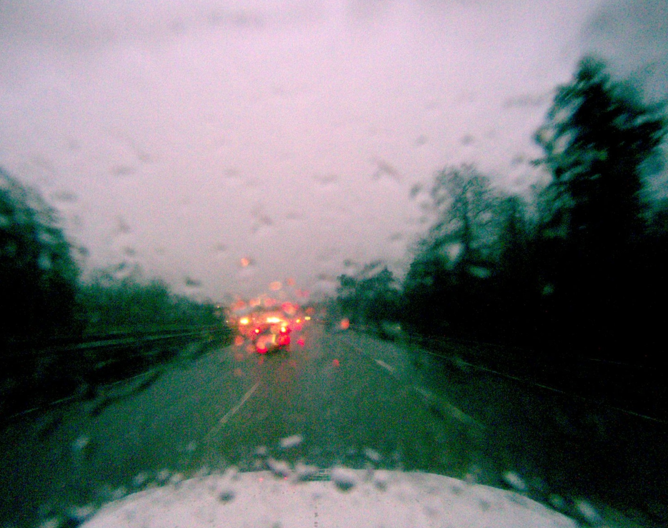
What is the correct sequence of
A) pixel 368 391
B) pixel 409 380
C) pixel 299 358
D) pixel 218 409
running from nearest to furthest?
pixel 218 409
pixel 368 391
pixel 409 380
pixel 299 358

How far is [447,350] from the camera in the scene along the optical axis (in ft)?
63.0

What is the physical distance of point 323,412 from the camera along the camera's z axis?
629 centimetres

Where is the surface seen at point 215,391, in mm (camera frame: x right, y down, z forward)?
(-2550, 2691, 8274)

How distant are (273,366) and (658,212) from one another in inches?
572

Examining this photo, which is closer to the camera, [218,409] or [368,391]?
[218,409]

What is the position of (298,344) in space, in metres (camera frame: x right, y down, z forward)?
(-1.46, 3.26, 16.24)

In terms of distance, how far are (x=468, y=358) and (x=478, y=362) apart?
4.22 ft

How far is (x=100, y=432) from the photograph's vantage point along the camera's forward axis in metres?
5.17

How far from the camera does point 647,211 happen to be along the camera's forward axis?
45.7 feet

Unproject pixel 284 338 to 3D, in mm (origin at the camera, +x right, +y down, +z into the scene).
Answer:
(-2033, 3022, 16156)

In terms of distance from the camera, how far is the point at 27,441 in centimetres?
473

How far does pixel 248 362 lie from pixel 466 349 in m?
11.2

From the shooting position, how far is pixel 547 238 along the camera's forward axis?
23702 mm

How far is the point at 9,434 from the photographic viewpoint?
510 centimetres

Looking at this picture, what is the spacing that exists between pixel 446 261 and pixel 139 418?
1403 inches

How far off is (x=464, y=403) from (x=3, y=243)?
135ft

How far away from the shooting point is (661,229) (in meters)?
13.6

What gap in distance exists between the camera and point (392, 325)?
1207 inches

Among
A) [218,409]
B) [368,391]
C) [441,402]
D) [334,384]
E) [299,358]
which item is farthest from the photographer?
[299,358]

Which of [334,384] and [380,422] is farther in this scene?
[334,384]

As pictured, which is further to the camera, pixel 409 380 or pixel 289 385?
pixel 409 380

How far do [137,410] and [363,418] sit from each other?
3.78 metres
